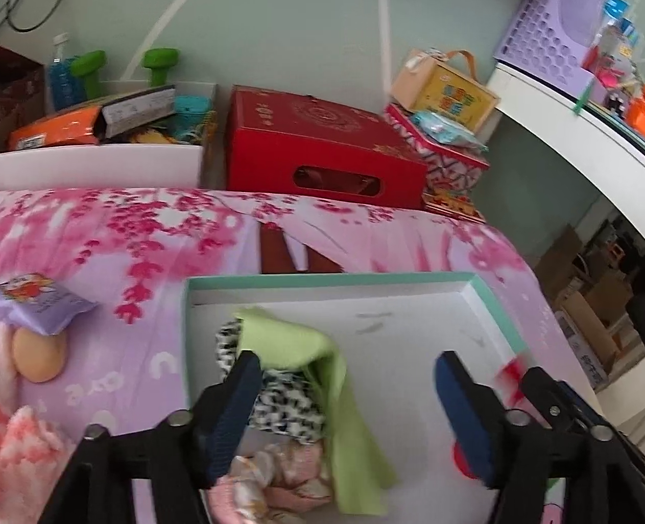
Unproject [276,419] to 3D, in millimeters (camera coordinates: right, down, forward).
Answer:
(-25, 80, 145)

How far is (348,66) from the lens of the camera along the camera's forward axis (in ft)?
1.918

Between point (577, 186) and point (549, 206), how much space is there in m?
0.208

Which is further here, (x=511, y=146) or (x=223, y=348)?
(x=511, y=146)

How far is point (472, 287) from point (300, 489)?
0.912ft

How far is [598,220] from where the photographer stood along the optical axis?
3.947 feet

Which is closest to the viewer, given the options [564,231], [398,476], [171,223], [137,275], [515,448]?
[515,448]

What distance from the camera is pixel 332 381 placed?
16.6 cm

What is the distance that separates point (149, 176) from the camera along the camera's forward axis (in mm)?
326

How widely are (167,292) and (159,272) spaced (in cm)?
2.3

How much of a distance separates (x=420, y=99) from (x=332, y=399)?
613mm

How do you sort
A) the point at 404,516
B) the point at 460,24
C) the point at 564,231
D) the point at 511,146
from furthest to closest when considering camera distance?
1. the point at 564,231
2. the point at 511,146
3. the point at 460,24
4. the point at 404,516

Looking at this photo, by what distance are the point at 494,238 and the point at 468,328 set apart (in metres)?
0.242

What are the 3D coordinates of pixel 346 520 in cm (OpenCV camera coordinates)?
(1.1, 15.9, 14.5)

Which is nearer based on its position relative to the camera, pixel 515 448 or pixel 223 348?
pixel 515 448

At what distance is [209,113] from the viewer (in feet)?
1.389

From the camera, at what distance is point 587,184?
1.085 metres

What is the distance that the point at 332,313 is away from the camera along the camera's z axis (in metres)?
0.265

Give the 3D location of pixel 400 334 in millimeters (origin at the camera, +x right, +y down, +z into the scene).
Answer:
(69, 64, 269)

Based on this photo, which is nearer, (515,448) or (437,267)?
(515,448)

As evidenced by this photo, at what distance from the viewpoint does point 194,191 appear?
1.103ft

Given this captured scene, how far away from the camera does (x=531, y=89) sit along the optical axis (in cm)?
48.9

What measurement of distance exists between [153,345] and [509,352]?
1.066ft
